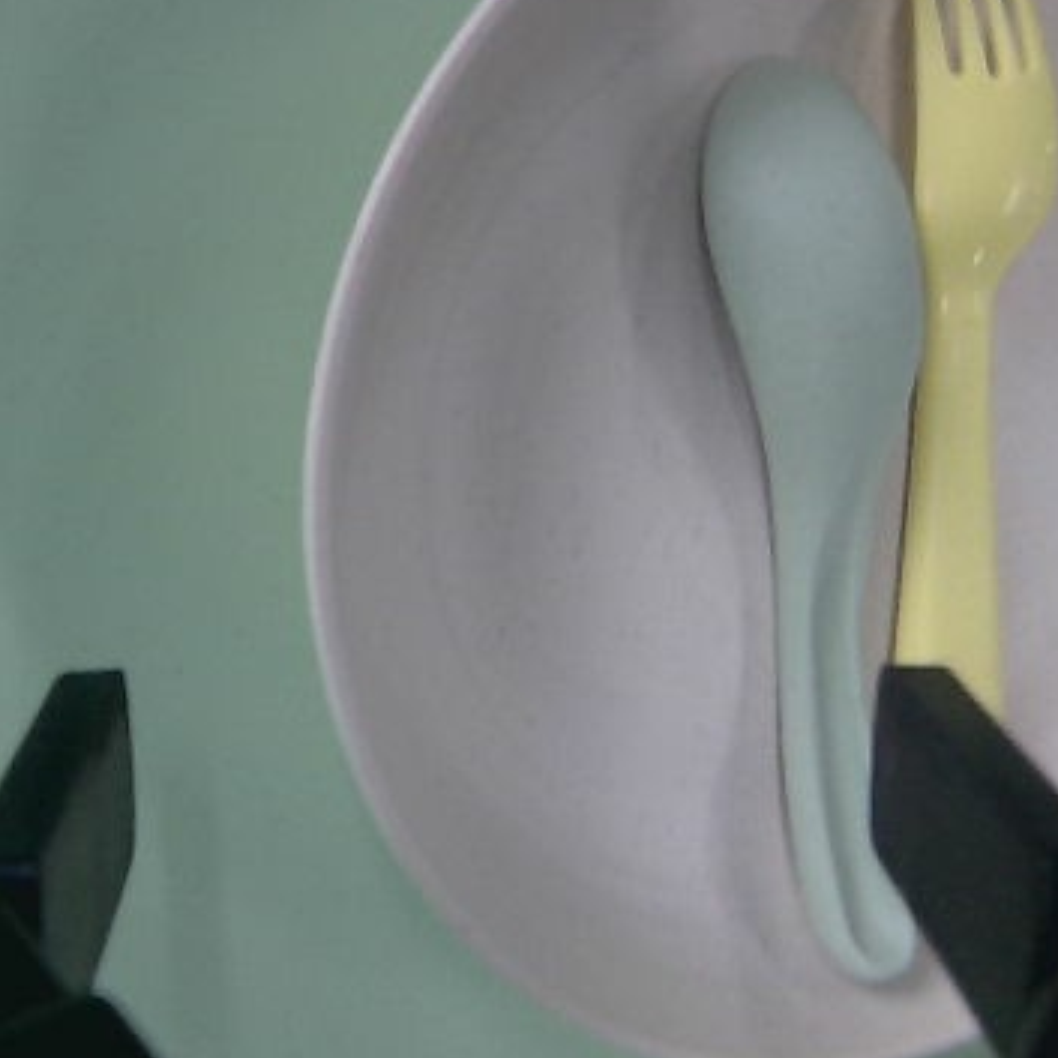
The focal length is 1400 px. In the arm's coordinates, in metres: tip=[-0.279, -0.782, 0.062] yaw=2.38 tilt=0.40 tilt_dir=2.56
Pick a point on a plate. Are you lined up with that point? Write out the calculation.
Plate: pixel (537, 499)
Going straight down, the gripper lands at: (382, 627)
Gap right in the image ≈ 0.026 m
Gap up in the image ≈ 0.015 m
Image right, in the arm's axes = (cos(yaw), sin(yaw)) = (cos(2.38), sin(2.38)) = (-0.724, 0.690)
Image up, in the arm's axes = (-sin(yaw), cos(yaw)) = (-0.690, -0.724)
Move = gap right × image right + gap up × image up = 0.026 × (-0.724, 0.690) + 0.015 × (-0.690, -0.724) = (-0.029, 0.007) m
New position = tip + move = (-0.279, -0.782) + (-0.029, 0.007) = (-0.308, -0.775) m
Distance to move = √((-0.029)² + 0.007²) = 0.030 m
Lined up (within 0.02 m)? 0.030 ≥ 0.02, so no
